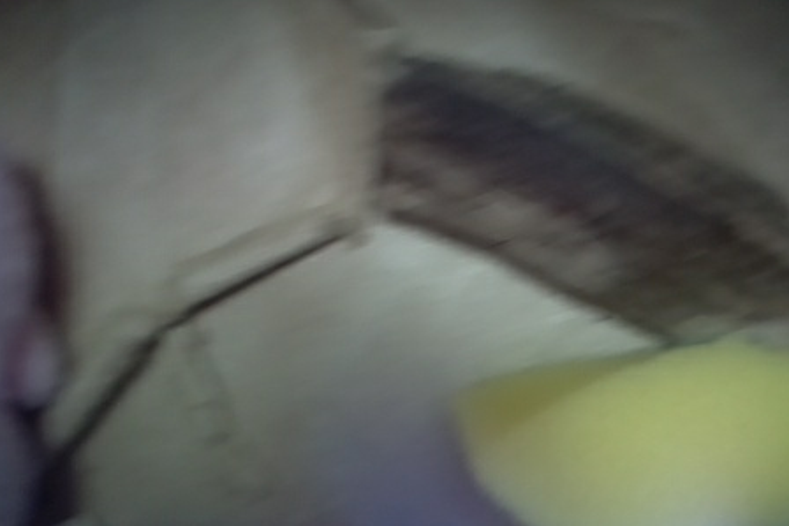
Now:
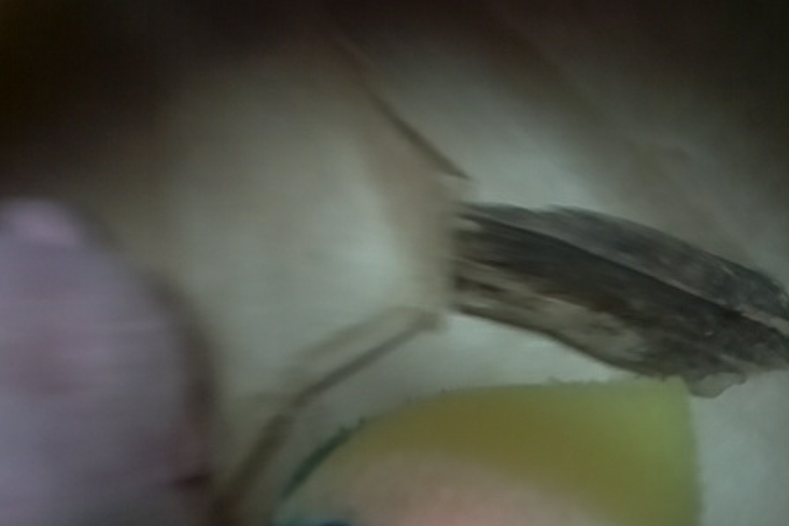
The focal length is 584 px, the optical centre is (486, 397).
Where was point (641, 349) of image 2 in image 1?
[614, 272]
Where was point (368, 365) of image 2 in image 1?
[265, 280]
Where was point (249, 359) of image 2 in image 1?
[116, 265]
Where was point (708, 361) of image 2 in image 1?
[697, 295]
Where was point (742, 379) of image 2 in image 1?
[739, 322]
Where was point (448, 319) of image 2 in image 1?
[371, 229]
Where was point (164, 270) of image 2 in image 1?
[26, 152]
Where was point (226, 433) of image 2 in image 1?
[82, 357]
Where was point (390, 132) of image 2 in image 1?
out of view
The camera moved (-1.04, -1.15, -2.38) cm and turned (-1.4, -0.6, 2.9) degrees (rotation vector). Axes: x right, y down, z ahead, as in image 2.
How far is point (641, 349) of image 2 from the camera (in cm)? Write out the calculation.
Same point in image 1: (614, 272)
Lens distortion: small
Without the rotation = (614, 272) rotated by (1.4, 0.6, -2.9) degrees = (614, 250)
Shift in y = 250 - 349 = -99 px
Pixels from centre = 250 - 397 = -147 px
Depth = (focal length * move down - pixels from centre * move ahead) / shift = (584 * (-1.15) - (-147) * (-2.38)) / (-99) = (-671.6 - 349.86) / (-99) = -1021.46 / (-99) = 10.3 cm
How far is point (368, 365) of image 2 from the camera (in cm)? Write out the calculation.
Same point in image 1: (265, 280)
Lens distortion: small
Without the rotation = (265, 280) rotated by (1.4, 0.6, -2.9) degrees = (265, 277)
Shift in x = 265 - 368 = -103 px
Pixels from centre = 265 - 486 = -221 px
Depth = (focal length * move right - pixels from centre * move ahead) / shift = (584 * (-1.04) - (-221) * (-2.38)) / (-103) = (-607.36 - 525.98) / (-103) = -1133.34 / (-103) = 11.0 cm
